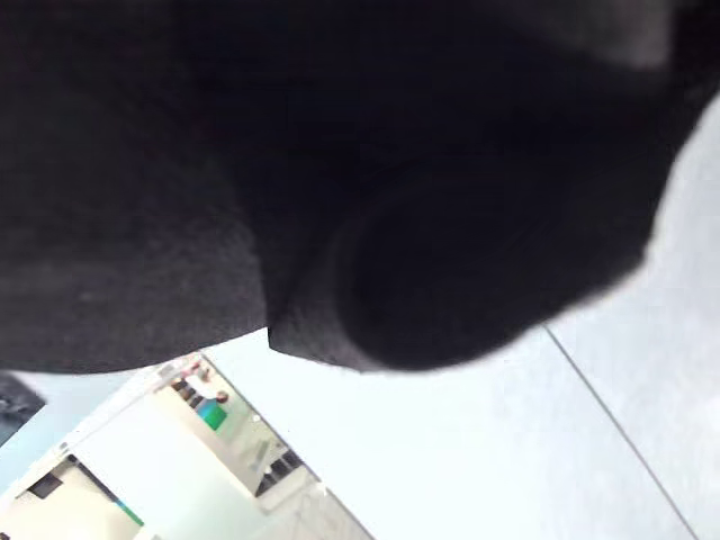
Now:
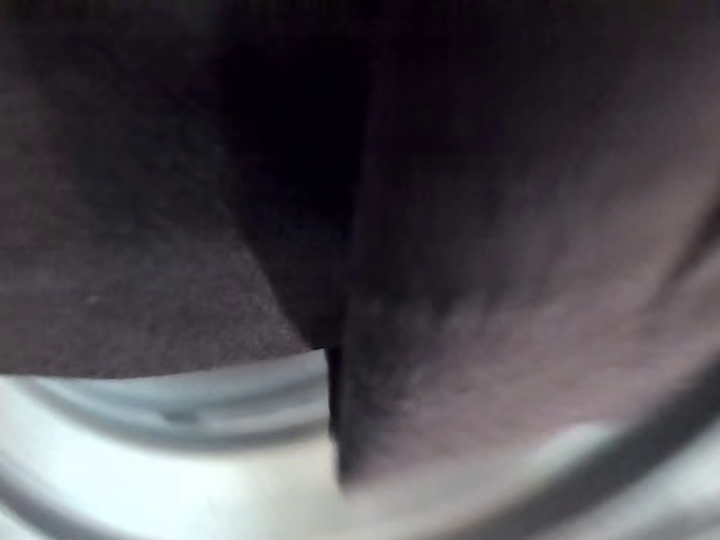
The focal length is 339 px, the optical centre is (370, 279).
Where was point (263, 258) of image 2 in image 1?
moved
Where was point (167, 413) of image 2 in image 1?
out of view
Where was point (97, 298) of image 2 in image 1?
on the gripper
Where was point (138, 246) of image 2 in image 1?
on the gripper
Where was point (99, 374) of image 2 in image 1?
on the gripper
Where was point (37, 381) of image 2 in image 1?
out of view
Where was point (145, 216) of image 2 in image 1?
on the gripper
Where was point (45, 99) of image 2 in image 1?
out of view
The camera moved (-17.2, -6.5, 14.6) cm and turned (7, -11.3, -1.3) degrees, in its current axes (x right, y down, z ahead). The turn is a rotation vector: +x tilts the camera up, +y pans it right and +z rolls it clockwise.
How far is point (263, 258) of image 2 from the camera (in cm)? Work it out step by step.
Same point in image 1: it moved, so can't triangulate
Depth: about 6.4 cm
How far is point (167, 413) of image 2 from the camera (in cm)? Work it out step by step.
Same point in image 1: out of view, so can't triangulate
Depth: about 8.5 cm
